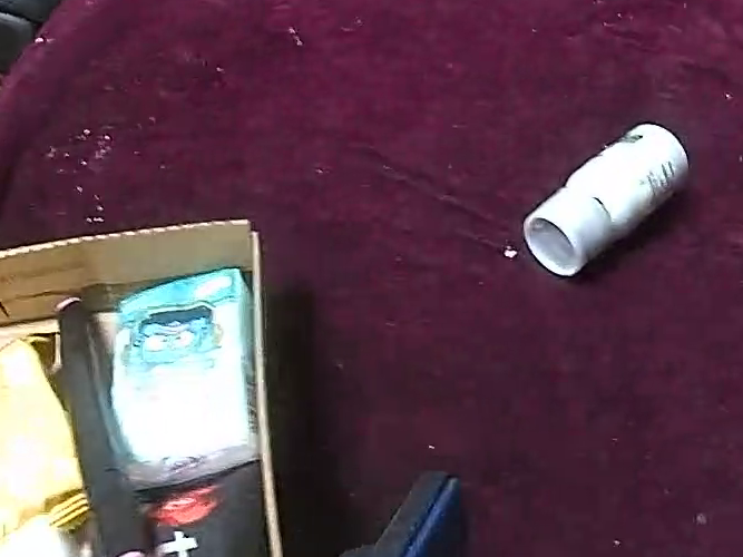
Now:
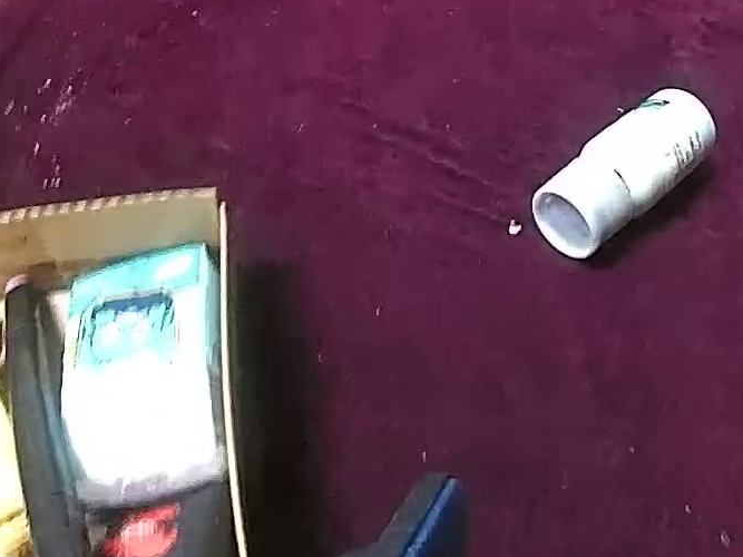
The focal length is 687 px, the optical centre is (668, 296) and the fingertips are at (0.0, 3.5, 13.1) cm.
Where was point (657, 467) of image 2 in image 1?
[646, 461]
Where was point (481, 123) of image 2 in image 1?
[481, 163]
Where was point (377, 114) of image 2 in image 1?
[387, 157]
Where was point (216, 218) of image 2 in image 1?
[250, 245]
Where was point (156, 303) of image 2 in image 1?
[197, 316]
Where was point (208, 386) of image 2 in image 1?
[244, 385]
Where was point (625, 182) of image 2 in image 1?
[604, 207]
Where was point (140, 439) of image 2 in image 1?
[185, 430]
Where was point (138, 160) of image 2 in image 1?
[174, 201]
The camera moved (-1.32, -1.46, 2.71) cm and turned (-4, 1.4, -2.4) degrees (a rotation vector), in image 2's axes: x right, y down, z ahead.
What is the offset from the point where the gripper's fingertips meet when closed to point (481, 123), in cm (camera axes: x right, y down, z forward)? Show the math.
Match in image 1: (481, 163)
Lens distortion: too large to triangulate
Estimated depth ≈ 27.4 cm
Right of the camera ≈ -7.8 cm
Down from the camera ≈ -7.3 cm
From the fingertips = (right, down, depth) - fingertips = (-7.8, -7.3, 27.4) - (0.0, 3.5, 13.1) = (-7.8, -10.8, 14.3) cm
Between the fingers? no
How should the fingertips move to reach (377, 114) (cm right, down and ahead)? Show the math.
Match in image 1: (387, 157)
Lens distortion: too large to triangulate
Estimated depth ≈ 26.0 cm
Right of the camera ≈ -12.1 cm
Down from the camera ≈ -7.6 cm
From the fingertips = (right, down, depth) - fingertips = (-12.1, -7.6, 26.0) - (0.0, 3.5, 13.1) = (-12.1, -11.1, 12.9) cm
Between the fingers? no
